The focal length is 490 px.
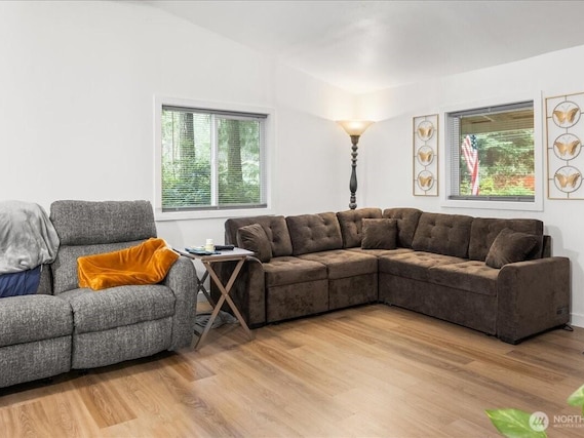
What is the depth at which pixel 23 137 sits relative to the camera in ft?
12.8

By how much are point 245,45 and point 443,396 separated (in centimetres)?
382

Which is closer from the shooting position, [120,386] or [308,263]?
[120,386]

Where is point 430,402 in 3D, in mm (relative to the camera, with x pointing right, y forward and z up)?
(751, 2631, -996)

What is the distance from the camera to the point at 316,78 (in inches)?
220

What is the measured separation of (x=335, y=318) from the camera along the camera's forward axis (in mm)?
4323

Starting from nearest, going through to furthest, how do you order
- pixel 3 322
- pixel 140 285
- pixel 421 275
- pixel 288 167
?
pixel 3 322, pixel 140 285, pixel 421 275, pixel 288 167

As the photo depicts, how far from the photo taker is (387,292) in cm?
470

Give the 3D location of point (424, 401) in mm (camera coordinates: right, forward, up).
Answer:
(722, 2645, -995)

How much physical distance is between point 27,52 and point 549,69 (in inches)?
169

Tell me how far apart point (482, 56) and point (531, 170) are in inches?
44.1

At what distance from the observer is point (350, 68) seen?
5.19m

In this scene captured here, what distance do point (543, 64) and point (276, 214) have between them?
9.55ft

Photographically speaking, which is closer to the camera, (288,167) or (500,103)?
(500,103)

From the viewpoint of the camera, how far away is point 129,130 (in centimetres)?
439

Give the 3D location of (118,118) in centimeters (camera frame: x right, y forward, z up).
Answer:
(-153, 433, 89)

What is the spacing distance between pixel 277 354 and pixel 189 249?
1.07m

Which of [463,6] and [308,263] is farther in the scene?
[308,263]

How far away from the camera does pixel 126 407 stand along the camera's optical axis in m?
2.60

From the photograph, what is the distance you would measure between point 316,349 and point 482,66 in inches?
121

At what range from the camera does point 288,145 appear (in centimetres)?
540

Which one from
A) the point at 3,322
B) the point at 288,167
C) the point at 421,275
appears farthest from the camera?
the point at 288,167

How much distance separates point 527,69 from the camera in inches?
169
